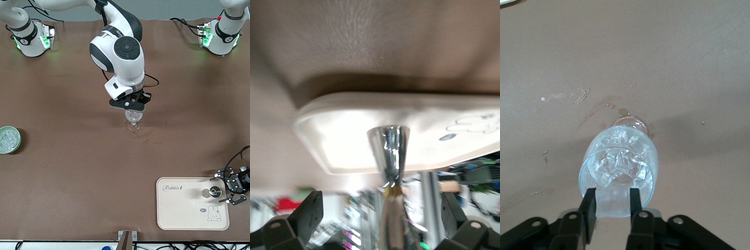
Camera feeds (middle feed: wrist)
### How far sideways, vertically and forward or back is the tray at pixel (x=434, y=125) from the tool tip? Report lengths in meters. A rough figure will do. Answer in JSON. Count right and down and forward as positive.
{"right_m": 0.04, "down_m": -0.06, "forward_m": 0.02}

